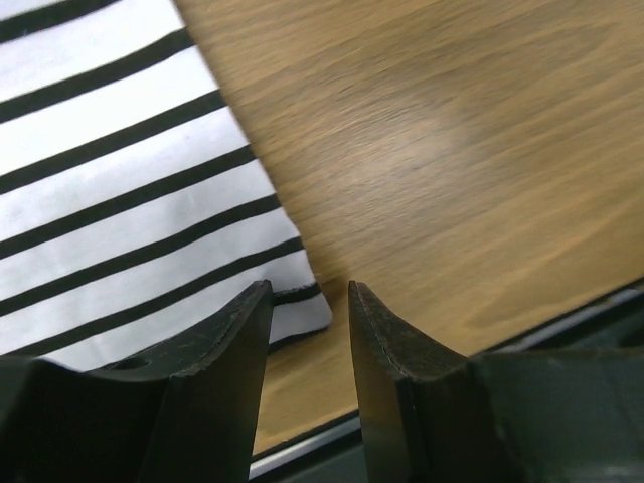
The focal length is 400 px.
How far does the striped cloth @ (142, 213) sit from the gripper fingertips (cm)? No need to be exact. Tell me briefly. approx 7 cm
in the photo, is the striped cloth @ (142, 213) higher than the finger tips yes
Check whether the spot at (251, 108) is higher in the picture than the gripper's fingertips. yes
